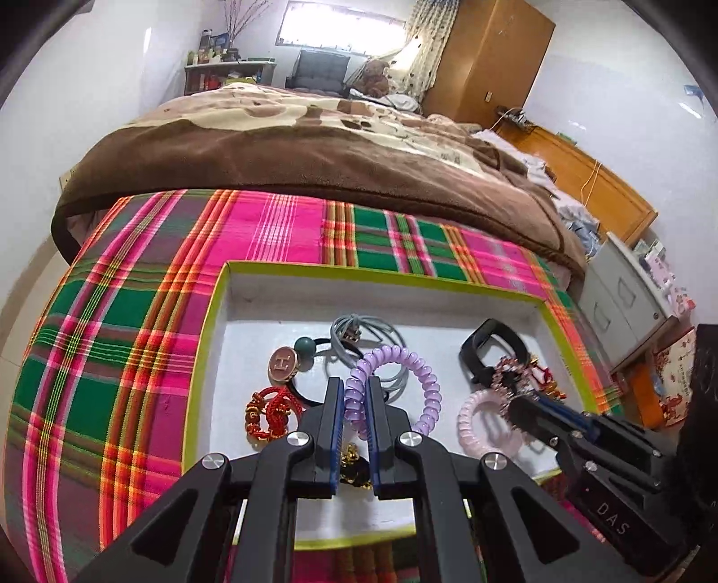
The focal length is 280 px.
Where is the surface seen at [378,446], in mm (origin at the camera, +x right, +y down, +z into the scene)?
(7, 40, 77)

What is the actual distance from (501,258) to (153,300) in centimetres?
37.9

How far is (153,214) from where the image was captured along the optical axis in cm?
21.3

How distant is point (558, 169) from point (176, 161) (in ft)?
6.234

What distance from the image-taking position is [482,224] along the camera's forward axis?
2.054ft

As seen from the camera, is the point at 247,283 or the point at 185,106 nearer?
the point at 247,283

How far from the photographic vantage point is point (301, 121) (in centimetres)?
65.1

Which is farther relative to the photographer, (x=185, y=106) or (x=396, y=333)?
(x=185, y=106)

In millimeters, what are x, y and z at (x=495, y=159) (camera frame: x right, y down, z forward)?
(659, -730, 1035)

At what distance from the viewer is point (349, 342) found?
17.3 centimetres

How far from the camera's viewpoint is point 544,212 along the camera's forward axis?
768mm

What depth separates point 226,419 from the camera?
12.8 centimetres

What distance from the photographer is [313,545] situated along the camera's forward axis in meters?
0.076

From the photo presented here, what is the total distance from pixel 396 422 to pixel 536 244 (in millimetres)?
835

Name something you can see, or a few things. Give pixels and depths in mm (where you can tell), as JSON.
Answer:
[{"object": "springy purple coil", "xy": [391, 381], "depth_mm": 169}, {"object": "pink coil tie", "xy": [476, 426]}, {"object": "tray", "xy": [278, 280], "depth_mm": 172}, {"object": "checked cloth", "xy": [135, 323], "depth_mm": 145}, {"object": "blanket", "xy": [292, 157], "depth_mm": 522}]

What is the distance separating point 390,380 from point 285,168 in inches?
20.45

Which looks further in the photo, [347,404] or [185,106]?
[185,106]

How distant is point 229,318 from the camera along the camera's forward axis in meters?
0.168
